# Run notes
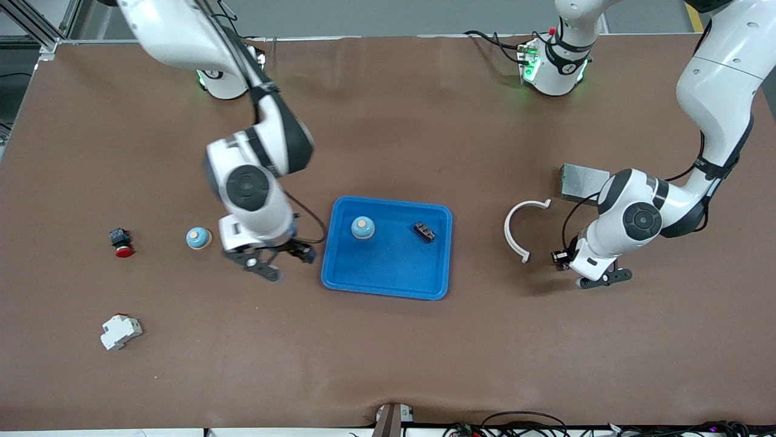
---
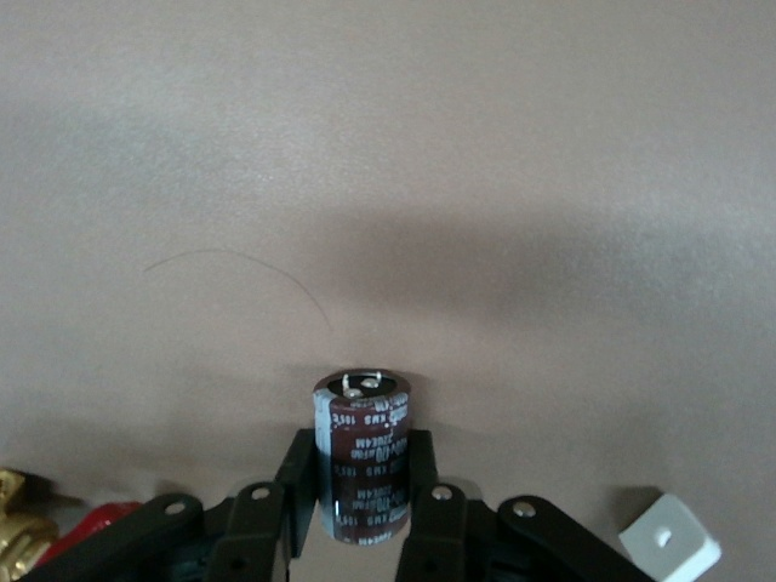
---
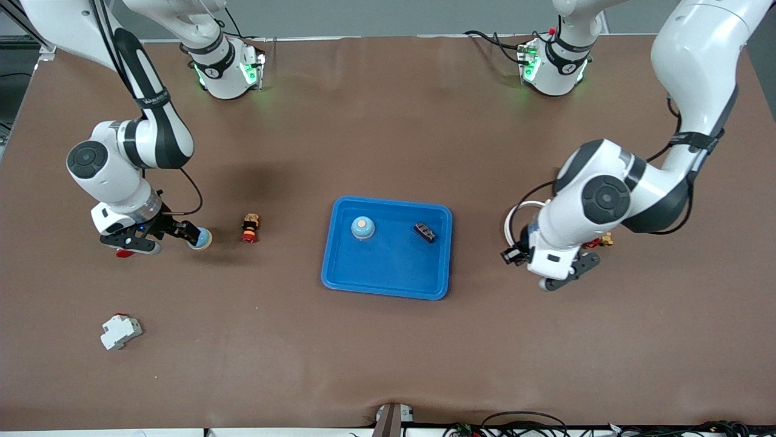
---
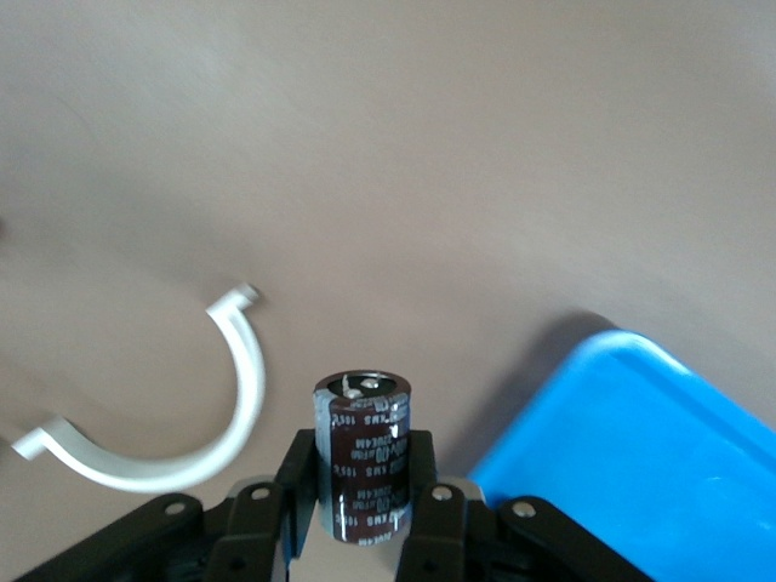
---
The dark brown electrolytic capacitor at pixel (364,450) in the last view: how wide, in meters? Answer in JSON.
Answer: {"estimate_m": 0.027}
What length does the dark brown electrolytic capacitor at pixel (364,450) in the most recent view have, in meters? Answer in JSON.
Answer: {"estimate_m": 0.052}
